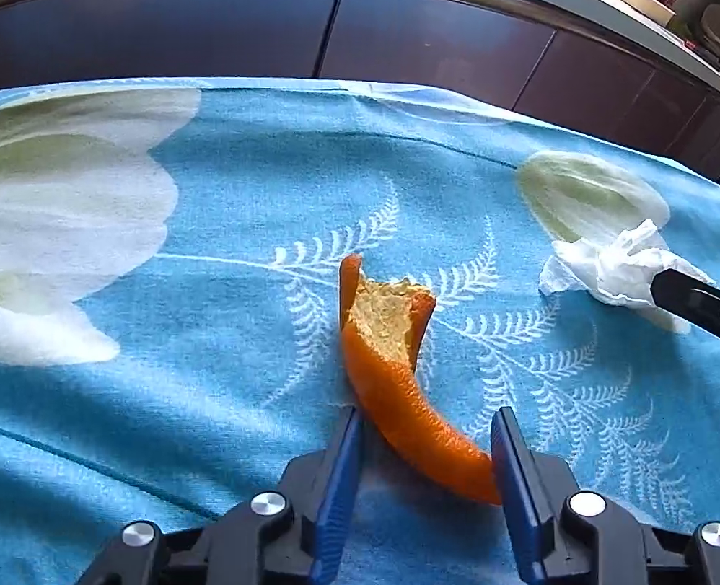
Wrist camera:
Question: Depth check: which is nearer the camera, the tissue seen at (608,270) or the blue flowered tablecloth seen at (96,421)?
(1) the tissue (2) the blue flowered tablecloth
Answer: (2)

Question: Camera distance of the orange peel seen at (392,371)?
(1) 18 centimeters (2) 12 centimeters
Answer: (2)

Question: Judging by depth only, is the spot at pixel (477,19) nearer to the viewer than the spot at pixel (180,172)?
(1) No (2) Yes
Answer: (1)

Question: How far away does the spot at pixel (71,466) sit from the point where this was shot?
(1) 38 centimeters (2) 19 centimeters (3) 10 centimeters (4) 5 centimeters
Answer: (3)

